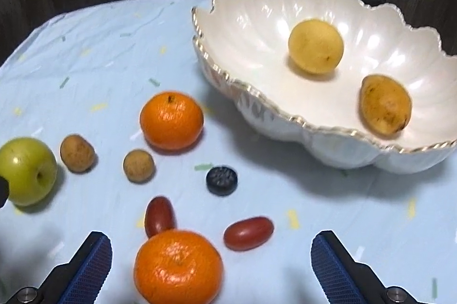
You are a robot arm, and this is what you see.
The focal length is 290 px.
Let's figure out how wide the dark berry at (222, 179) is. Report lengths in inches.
0.8 inches
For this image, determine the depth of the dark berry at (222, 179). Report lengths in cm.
19.1 centimeters
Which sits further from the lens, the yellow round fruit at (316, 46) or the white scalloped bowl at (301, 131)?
The yellow round fruit
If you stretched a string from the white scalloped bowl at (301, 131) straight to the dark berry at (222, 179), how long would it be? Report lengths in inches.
2.4 inches
